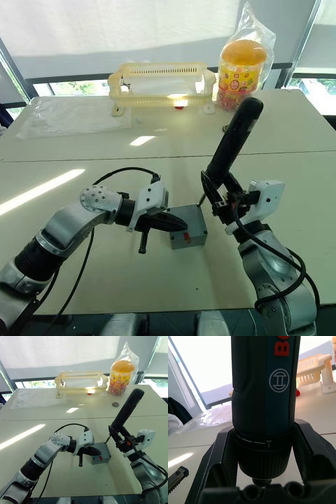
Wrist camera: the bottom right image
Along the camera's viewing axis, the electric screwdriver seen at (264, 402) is 2.7 inches out.
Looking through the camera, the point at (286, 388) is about 2.7 inches away.
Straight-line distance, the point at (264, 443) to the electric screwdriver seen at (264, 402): 0.9 inches.
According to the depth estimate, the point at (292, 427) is 3.2 inches from the camera.
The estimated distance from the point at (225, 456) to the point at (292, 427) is 1.7 inches.
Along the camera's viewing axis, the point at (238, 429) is 3.2 inches out.
